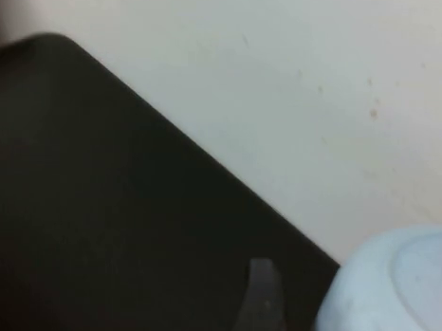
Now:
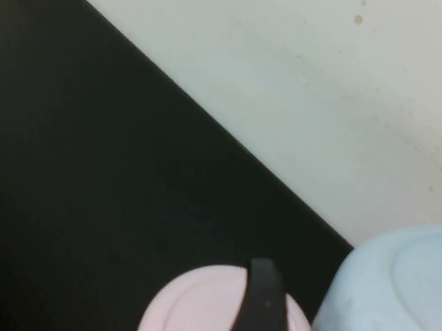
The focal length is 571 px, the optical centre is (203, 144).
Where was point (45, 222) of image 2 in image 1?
[119, 293]
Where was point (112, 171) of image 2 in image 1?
[169, 244]
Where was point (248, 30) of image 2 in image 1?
[277, 119]
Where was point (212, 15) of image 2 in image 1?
[246, 106]
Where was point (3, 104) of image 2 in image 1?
[71, 190]
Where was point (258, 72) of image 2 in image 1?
[288, 153]
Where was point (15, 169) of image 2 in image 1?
[89, 247]
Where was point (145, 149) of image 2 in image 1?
[194, 222]
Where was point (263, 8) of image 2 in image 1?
[290, 103]
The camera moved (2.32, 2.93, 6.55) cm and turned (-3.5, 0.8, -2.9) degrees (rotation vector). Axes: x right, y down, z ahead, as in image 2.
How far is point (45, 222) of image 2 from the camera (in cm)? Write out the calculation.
Match in image 1: (119, 293)
Lens distortion: small
Corrected for the turn = (119, 293) rotated by (3.5, -0.8, 2.9) degrees = (106, 252)
Disparity in x = 106 - 45 = 61 px
Pixels from centre = 106 - 203 = -97 px
Depth = (focal length · move right - pixels from centre · move ahead) / disparity = (571 · 2.32 - (-97) · 6.55) / 61 = (1324.72 - (-635.35)) / 61 = 1960.07 / 61 = 32.1 cm
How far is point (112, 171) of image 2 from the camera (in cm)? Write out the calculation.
Match in image 1: (169, 244)
Lens distortion: small
Corrected for the turn = (169, 244) rotated by (3.5, -0.8, 2.9) degrees = (157, 206)
Disparity in x = 157 - 112 = 45 px
Pixels from centre = 157 - 203 = -46 px
Depth = (focal length · move right - pixels from centre · move ahead) / disparity = (571 · 2.32 - (-46) · 6.55) / 45 = (1324.72 - (-301.3)) / 45 = 1626.02 / 45 = 36.1 cm
